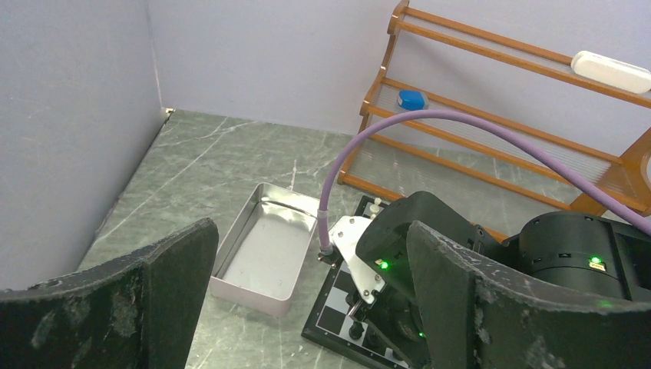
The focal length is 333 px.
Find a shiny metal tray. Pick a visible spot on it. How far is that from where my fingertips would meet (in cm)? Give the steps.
Where the fingertips would meet: pixel (311, 225), depth ≈ 14.9 cm
Shiny metal tray: pixel (264, 246), depth ≈ 52.8 cm
Forward = object depth - fingertip depth = 52.8 - 14.9 = 37.9 cm
Right of the fingertips ≈ -9.0 cm
Down from the fingertips ≈ 7.8 cm
Distance = √(forward² + right² + down²) = √(37.9² + (-9.0)² + 7.8²) = 39.7 cm
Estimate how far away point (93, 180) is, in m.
0.50
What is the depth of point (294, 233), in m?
0.56
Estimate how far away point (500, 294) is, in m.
0.07
